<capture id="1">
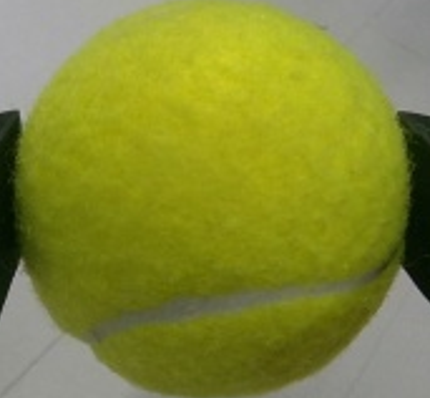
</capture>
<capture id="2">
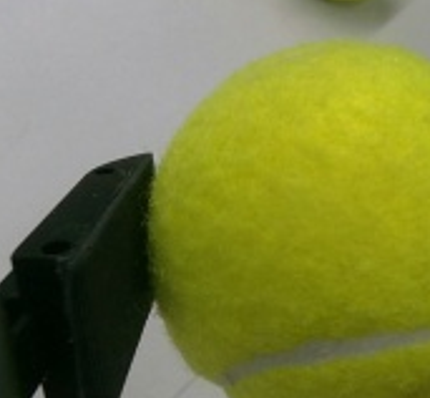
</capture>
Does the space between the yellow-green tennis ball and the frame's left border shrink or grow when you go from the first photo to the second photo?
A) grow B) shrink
A
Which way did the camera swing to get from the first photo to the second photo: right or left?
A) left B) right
A
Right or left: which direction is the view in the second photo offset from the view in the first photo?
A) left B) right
A
